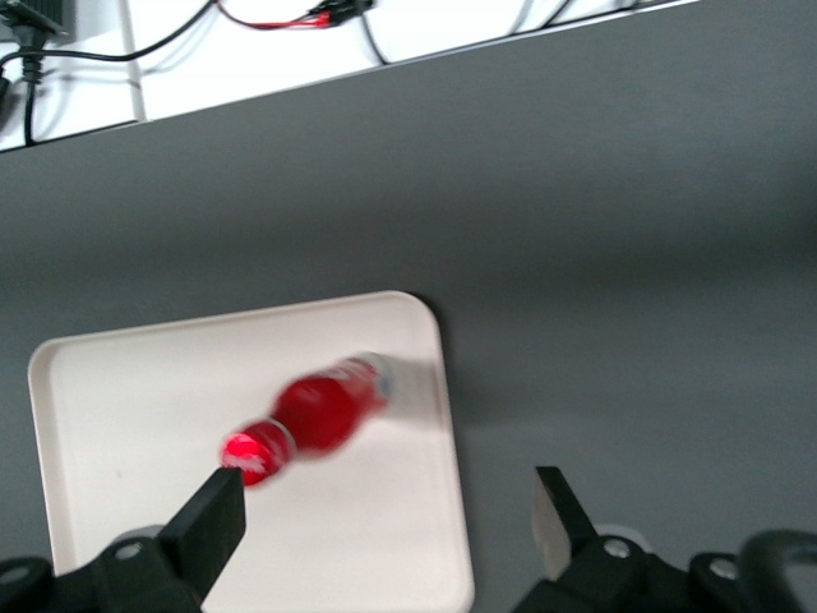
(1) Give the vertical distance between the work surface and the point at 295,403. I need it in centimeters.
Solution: 13.2
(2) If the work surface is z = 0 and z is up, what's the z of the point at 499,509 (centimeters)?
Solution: 0.0
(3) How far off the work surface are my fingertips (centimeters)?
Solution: 23.9
